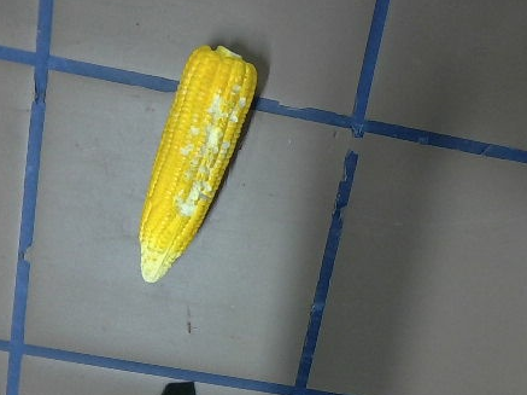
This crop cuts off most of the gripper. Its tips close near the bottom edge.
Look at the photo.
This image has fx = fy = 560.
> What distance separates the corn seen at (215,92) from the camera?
37.4cm
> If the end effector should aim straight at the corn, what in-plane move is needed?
8.4cm left, 9.9cm up
